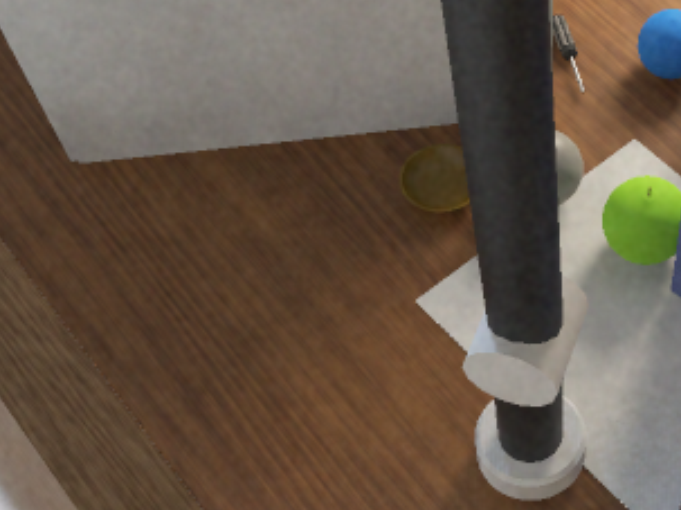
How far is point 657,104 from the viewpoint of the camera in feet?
3.94

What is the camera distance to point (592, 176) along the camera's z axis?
1.16 metres

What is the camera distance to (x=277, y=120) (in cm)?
121.0

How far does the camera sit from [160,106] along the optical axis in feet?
3.91
